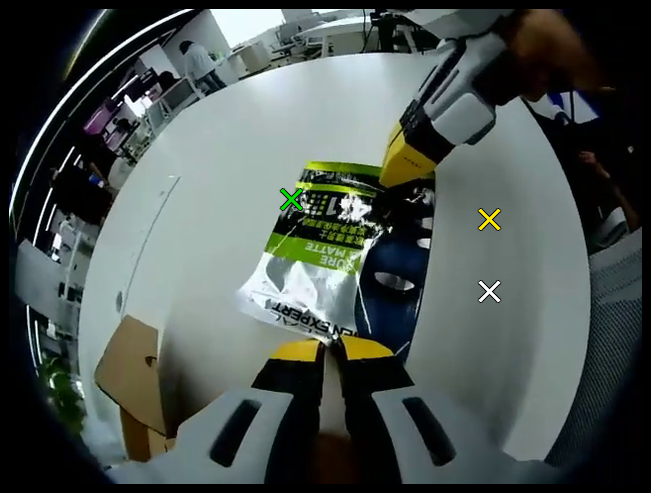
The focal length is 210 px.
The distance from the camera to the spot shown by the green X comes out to eighteen centimetres.
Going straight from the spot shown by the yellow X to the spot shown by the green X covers seventeen centimetres.
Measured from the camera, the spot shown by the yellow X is thirteen centimetres away.
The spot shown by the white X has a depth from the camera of eleven centimetres.
